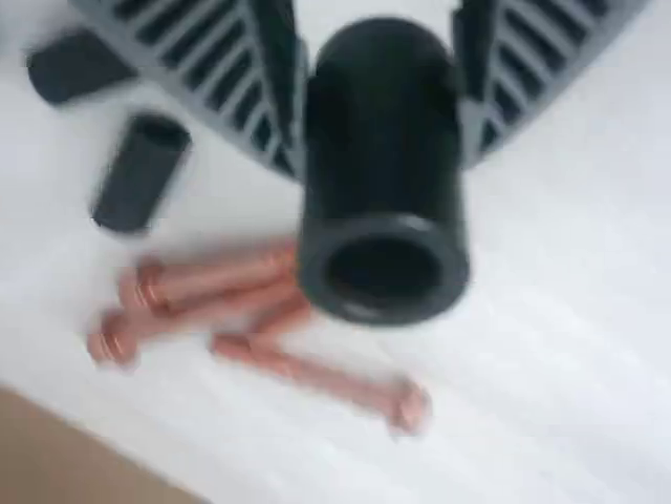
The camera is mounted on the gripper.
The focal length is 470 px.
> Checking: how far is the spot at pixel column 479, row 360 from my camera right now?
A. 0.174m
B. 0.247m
B.
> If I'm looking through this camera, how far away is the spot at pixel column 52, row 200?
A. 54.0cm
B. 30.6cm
B.
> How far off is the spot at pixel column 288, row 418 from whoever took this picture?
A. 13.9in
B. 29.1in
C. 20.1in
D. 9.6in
D.
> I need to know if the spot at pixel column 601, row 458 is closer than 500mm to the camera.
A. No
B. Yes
B.
